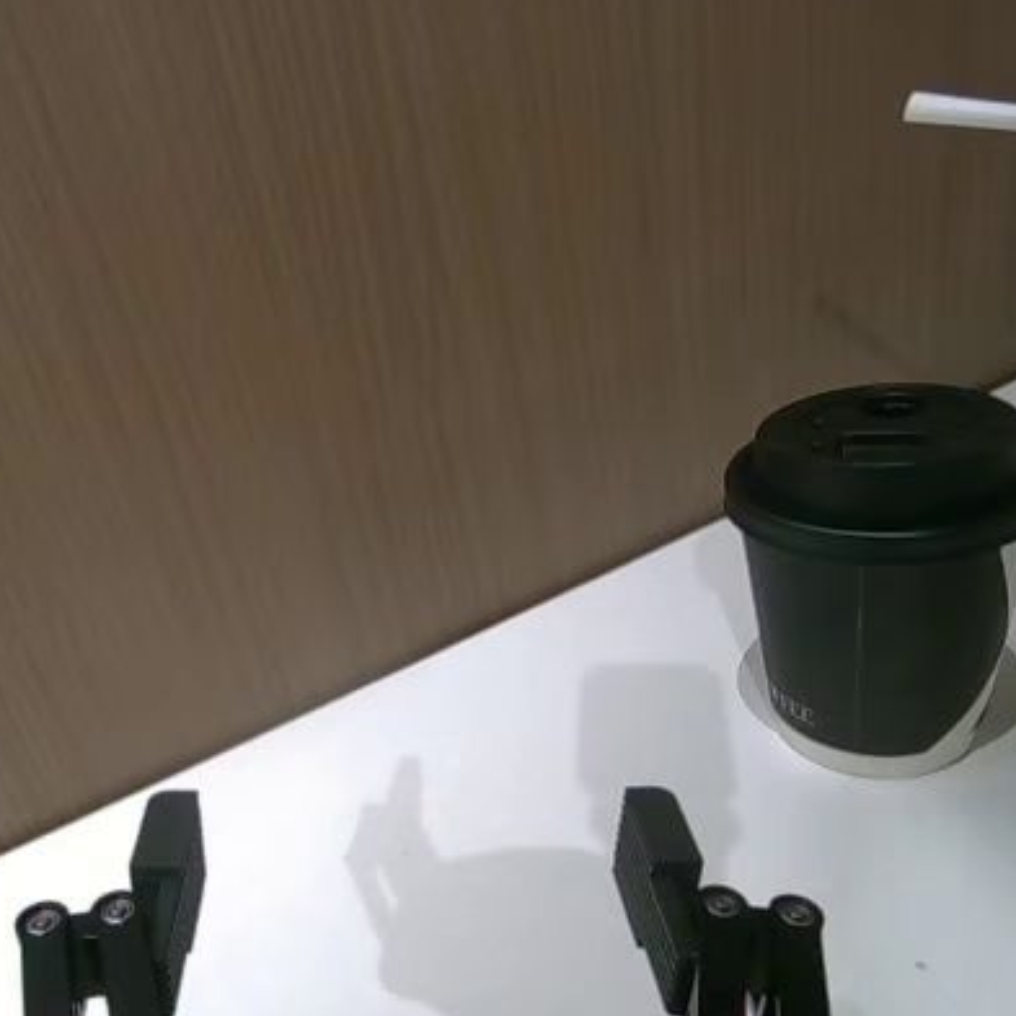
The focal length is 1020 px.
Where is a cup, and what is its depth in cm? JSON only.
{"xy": [890, 505], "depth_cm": 27.1}
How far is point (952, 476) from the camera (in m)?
0.267
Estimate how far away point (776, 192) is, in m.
0.438
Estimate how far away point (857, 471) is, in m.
0.273
